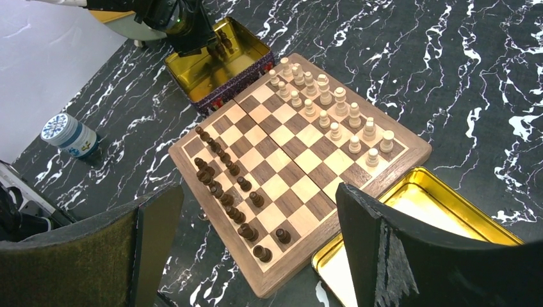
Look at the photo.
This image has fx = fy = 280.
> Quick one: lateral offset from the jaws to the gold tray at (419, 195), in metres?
0.192 metres to the right
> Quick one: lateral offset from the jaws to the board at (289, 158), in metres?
0.034 metres to the right
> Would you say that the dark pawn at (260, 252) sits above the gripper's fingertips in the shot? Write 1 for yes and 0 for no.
0
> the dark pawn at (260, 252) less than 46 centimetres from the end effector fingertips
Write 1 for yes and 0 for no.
1
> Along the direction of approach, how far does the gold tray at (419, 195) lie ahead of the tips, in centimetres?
around 9.8 centimetres
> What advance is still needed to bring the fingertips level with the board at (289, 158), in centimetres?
around 17.1 centimetres
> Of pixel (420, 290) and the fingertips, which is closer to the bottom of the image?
pixel (420, 290)
